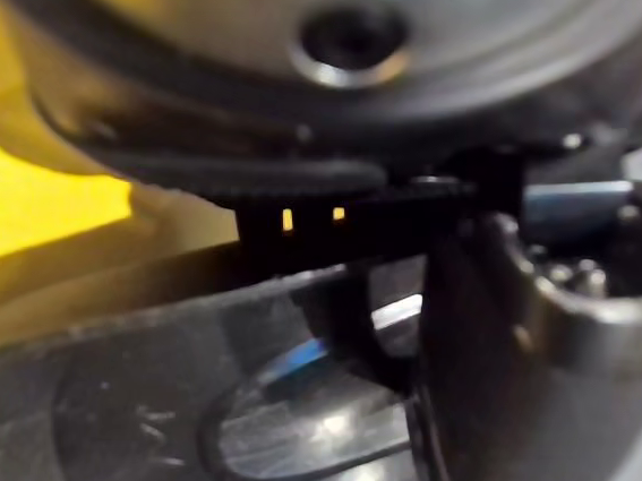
Input: How far apart, point to point, are the surface at (x=16, y=303) and the surface at (x=493, y=52), in millimeters? Reply in plain English.
Output: The vector from the surface at (x=16, y=303) to the surface at (x=493, y=52) has a length of 114 millimetres.
Input: So how far away from us is the surface at (x=16, y=303) in this picture, in millimeters? Reply in plain English.
Output: In camera coordinates, the surface at (x=16, y=303) has a depth of 87 millimetres.
Input: Which one is more in the foreground, the surface at (x=178, y=213) or the surface at (x=411, y=397)? Reply in plain English.
Output: Out of the surface at (x=178, y=213) and the surface at (x=411, y=397), closest to the camera is the surface at (x=411, y=397).
Input: I need to know: is the surface at (x=493, y=52) nearer the camera than the surface at (x=421, y=359) is? Reply YES or NO.
Output: YES
Input: What depth does the camera see the surface at (x=217, y=161) at, in millimeters? Reply in plain English.
Output: The z-distance from the camera to the surface at (x=217, y=161) is 51 millimetres.
